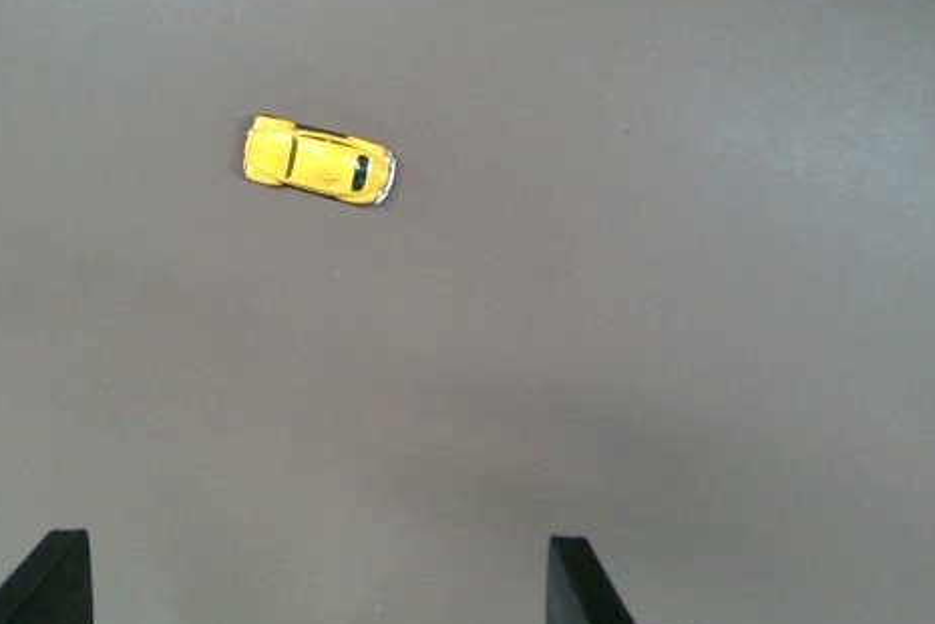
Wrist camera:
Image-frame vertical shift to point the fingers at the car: up
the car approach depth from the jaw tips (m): 0.394
